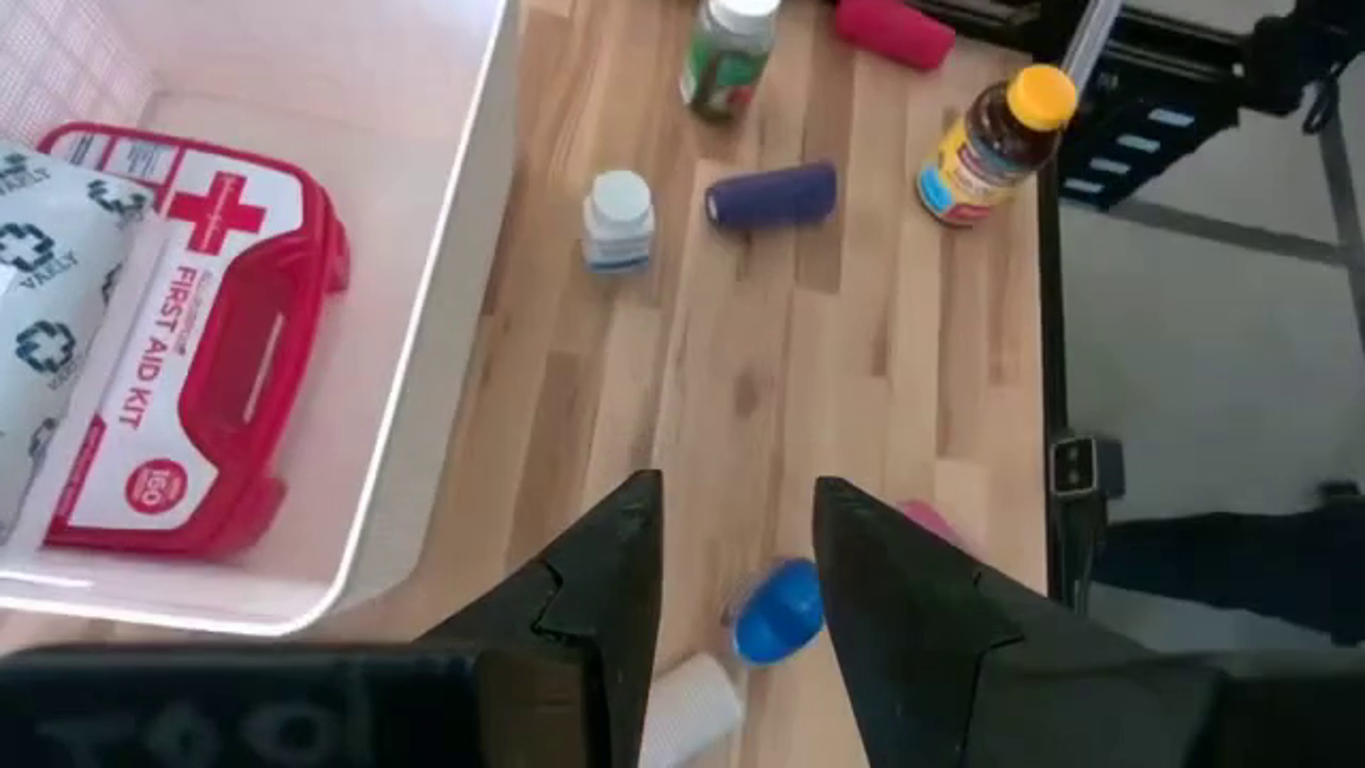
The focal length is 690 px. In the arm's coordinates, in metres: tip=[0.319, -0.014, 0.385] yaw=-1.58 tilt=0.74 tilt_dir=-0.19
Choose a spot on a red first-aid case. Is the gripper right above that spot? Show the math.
Red first-aid case: at (173, 491)
Spot straight below the gripper: (613, 625)
Error right in the image ≈ -0.241 m
Error up in the image ≈ 0.061 m
Image right, in the arm's axes = (cos(yaw), sin(yaw)) = (cos(-1.58), sin(-1.58)) = (-0.009, -1.000)
Image up, in the arm's axes = (-sin(yaw), cos(yaw)) = (1.000, -0.009)
Move = error right · image right + error up · image up = -0.241 · (-0.009, -1.000) + 0.061 · (1.000, -0.009) = (0.063, 0.240) m
Target = tip + move = (0.319, -0.014) + (0.063, 0.240) = (0.382, 0.226) m
Length of the move = √(0.063² + 0.240²) = 0.248 m
Lined up (within 0.02 m)? 0.248 ≥ 0.02, so no
